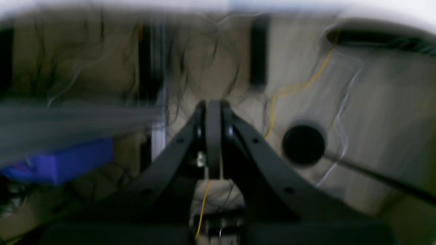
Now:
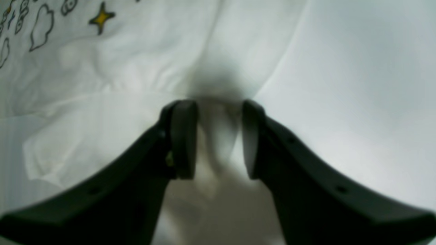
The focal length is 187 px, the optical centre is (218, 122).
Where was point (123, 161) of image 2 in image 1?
on the gripper
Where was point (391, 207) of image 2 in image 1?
on the gripper
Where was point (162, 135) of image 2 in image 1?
on the gripper
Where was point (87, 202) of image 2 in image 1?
on the gripper
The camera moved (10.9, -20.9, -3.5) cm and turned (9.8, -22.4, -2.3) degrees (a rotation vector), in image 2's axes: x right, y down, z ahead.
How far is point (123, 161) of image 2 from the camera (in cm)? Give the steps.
In image 1: it moves with the camera, so can't triangulate
Depth by eye ~ 7.0 cm
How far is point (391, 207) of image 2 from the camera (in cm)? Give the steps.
In image 1: it moves with the camera, so can't triangulate
Depth by eye ~ 4.7 cm
